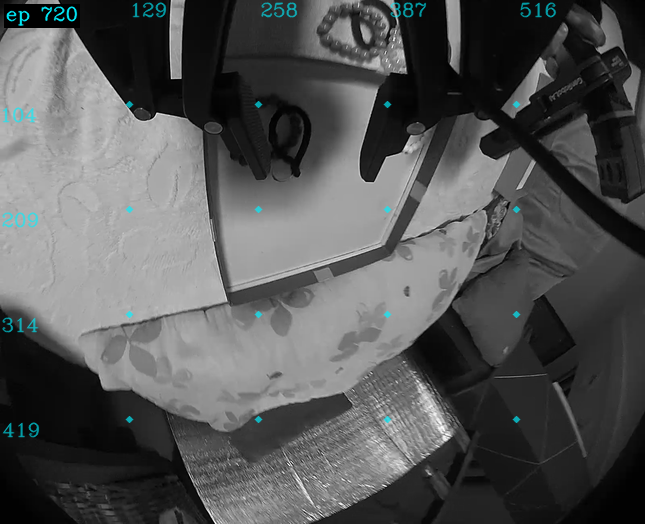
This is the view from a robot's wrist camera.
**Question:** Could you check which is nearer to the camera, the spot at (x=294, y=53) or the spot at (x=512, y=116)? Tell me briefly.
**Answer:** Going with the spot at (x=294, y=53).

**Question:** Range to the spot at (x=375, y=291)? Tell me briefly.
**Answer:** About 382 millimeters.

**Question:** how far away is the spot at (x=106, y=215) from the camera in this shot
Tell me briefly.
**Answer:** 165 millimeters, roughly.

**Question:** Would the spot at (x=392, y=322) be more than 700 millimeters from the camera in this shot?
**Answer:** No

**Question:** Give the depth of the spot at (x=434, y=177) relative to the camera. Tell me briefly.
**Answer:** About 359 millimeters from the camera.

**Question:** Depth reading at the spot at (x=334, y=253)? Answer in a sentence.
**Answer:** I'd estimate 360 millimeters.

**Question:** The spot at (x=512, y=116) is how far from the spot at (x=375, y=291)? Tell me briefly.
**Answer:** ~463 millimeters

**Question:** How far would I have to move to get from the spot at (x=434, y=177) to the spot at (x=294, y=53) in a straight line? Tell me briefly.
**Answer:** Around 296 millimeters.

